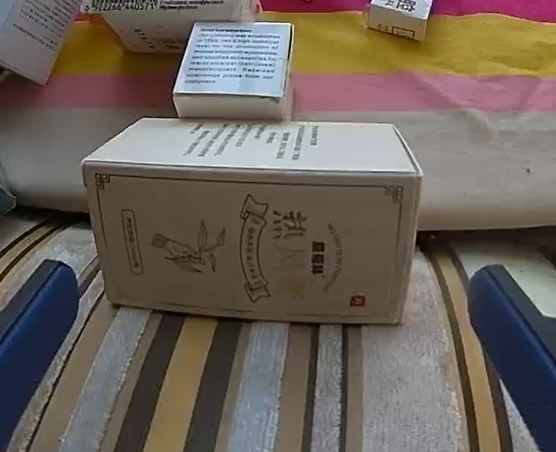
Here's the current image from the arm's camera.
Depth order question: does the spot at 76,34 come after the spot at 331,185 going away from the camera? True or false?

true

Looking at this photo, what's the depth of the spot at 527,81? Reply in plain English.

Approximately 0.202 m.

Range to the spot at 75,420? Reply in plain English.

Roughly 0.118 m.

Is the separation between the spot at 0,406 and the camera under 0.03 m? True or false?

false

